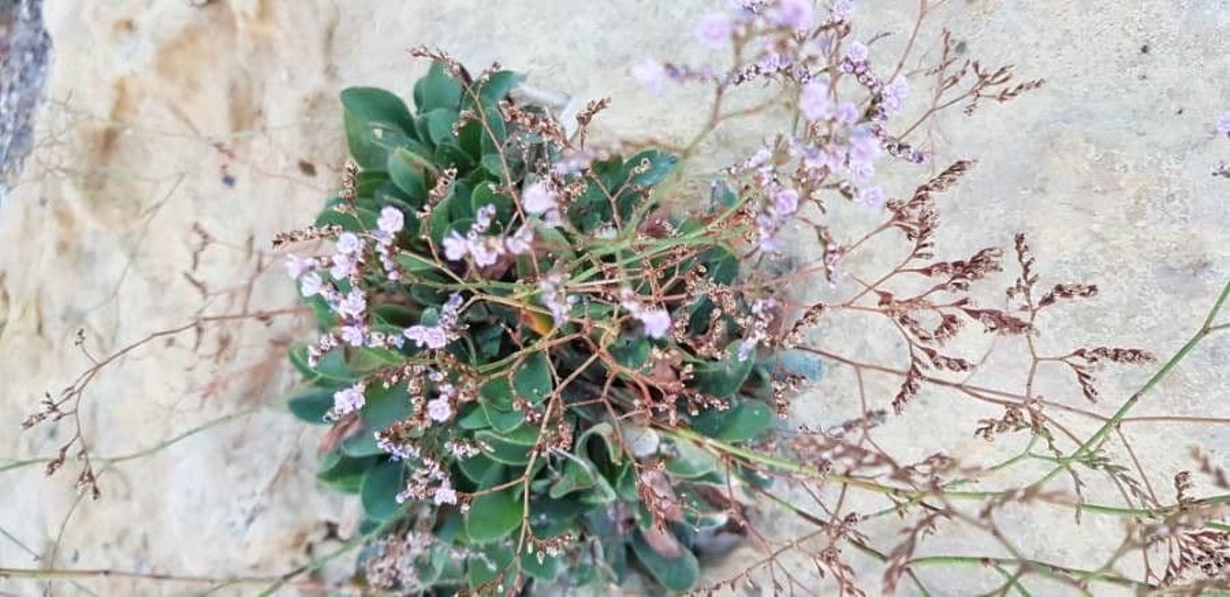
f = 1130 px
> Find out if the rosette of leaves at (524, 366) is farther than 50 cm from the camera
No
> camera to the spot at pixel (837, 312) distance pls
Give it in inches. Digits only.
11.3
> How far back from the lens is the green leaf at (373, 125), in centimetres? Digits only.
26.6
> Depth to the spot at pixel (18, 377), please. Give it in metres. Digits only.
0.345
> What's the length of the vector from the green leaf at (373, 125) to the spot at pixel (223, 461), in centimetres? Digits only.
11.7
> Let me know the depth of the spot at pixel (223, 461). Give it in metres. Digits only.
0.321
